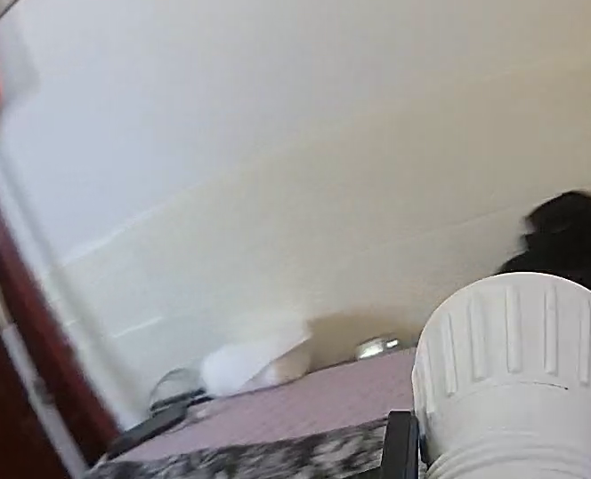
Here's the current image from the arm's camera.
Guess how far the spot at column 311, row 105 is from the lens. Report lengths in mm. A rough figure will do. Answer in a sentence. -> From the lens, the spot at column 311, row 105 is about 741 millimeters away.
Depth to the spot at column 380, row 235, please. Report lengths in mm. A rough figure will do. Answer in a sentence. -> The spot at column 380, row 235 has a depth from the camera of 764 millimeters.
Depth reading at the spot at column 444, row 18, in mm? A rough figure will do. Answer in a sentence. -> The camera sees the spot at column 444, row 18 at a depth of 637 millimeters.
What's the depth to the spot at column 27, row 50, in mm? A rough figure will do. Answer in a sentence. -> Along the camera's viewing axis, the spot at column 27, row 50 is 899 millimeters out.
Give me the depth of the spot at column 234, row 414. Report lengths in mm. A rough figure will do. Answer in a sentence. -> The distance between the lens and the spot at column 234, row 414 is 773 millimeters.
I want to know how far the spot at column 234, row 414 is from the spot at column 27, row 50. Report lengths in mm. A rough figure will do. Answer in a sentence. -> The distance from the spot at column 234, row 414 to the spot at column 27, row 50 is 754 millimeters.
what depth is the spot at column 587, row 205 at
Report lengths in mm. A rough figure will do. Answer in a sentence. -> From the viewpoint of this photo, the spot at column 587, row 205 is 627 millimeters away.
